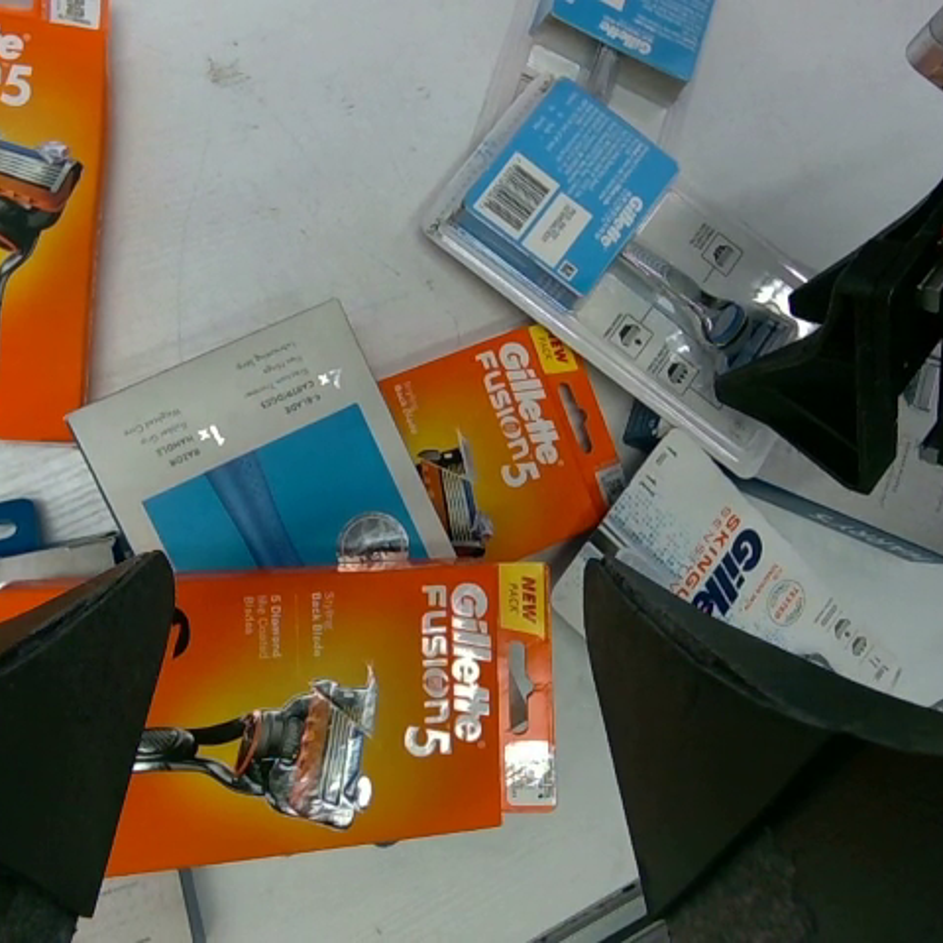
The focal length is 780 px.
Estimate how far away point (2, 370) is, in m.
0.308
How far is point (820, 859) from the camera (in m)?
0.066
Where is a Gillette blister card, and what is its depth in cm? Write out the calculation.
Position in the image: (346, 706)
Edges: (319, 570), (335, 847)
Apparent span = √((335 - 319)² + (847 - 570)²) = 277 px
Actual span ≈ 9.9 cm
Depth = focal length · actual span / apparent span = 780 · 9.9 / 277 = 27.9 cm
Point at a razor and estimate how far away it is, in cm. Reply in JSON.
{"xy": [10, 187], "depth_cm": 31.1}
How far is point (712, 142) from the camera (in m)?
0.409
